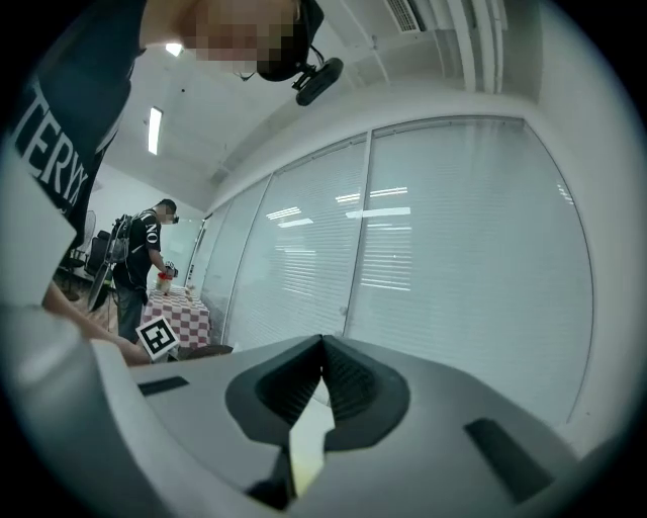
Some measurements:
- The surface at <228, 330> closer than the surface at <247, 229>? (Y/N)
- Y
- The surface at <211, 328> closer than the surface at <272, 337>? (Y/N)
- N
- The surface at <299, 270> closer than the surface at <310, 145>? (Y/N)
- Y
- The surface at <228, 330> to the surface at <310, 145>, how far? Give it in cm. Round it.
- 173cm
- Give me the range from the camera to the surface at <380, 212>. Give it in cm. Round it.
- 68cm
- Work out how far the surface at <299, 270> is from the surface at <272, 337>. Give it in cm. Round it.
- 43cm
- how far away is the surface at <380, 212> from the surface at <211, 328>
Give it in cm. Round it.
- 170cm
